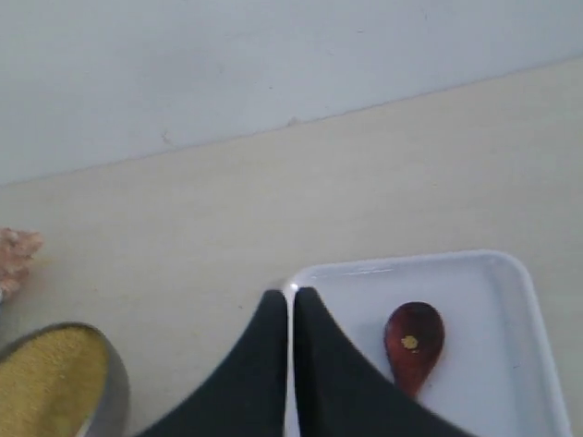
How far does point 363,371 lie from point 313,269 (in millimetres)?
343

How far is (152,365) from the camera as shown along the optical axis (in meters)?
0.40

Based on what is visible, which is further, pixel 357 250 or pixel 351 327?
pixel 357 250

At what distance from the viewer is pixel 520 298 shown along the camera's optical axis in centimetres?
33.9

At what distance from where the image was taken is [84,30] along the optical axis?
613mm

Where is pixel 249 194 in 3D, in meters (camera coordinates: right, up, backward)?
(-0.052, 0.030, -0.571)

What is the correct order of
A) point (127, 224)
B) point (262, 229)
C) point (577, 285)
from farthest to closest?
point (127, 224) → point (262, 229) → point (577, 285)

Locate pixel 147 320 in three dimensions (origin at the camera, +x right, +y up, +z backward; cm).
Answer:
(-13.8, -9.7, -44.3)

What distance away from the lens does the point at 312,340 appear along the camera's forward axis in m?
0.09

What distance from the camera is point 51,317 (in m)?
0.49

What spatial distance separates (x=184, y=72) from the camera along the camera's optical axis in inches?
25.28

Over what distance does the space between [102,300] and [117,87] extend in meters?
0.34

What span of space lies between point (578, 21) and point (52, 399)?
65.1 centimetres

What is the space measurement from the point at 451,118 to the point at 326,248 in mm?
256

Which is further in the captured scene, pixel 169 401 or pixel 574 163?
pixel 574 163

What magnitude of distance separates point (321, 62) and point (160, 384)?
0.44 meters

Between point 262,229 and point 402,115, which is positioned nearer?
point 262,229

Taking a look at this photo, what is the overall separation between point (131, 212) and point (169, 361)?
291 mm

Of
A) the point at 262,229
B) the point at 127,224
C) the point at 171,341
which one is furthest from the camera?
the point at 127,224

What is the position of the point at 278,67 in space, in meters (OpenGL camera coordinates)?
(-0.018, 0.208, -0.621)

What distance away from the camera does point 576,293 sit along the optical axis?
0.34 m

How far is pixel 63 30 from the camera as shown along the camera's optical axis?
0.62 m

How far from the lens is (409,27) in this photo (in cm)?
56.1
